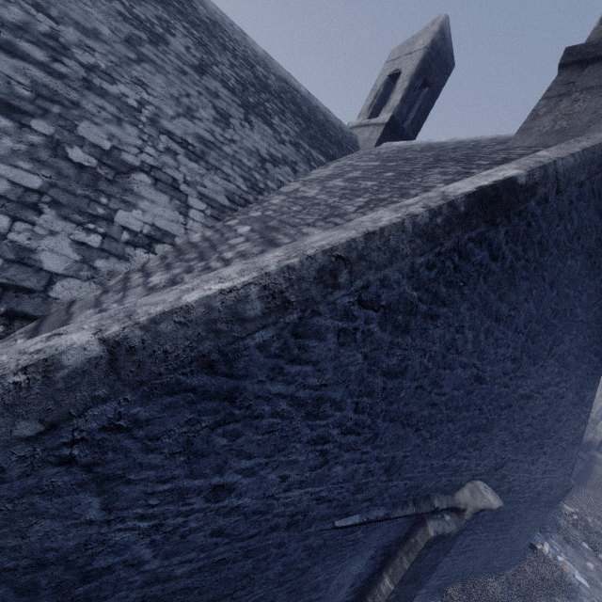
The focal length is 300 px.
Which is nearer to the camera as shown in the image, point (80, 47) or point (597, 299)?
point (80, 47)

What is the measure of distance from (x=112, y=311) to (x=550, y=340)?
225 inches

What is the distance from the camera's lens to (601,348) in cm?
555

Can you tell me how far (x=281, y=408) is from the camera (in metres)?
2.25

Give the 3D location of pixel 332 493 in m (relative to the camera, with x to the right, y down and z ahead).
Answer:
(0.33, 2.04, 3.19)

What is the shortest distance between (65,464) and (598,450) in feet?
91.3

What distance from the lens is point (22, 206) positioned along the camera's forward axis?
2.68m

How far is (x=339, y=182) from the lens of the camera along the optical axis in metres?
4.80

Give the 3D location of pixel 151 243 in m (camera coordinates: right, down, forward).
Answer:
(-1.67, -0.65, 3.36)

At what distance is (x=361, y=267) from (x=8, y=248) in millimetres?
2895

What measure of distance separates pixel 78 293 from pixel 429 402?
3773mm

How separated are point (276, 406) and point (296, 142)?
19.1 ft

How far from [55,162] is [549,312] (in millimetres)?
6262

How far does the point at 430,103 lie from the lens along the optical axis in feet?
28.5

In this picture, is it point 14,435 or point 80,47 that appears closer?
point 14,435

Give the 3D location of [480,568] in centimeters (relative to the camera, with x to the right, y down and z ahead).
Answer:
(445, 665, 748)

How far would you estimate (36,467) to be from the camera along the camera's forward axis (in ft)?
4.95

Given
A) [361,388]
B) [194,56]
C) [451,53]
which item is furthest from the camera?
[451,53]

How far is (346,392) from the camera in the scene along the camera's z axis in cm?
258

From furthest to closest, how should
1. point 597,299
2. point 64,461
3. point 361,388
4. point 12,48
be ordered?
point 597,299 → point 12,48 → point 361,388 → point 64,461

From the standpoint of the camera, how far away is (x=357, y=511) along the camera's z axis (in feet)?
12.3

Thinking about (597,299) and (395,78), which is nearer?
(597,299)

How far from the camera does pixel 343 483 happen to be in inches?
126
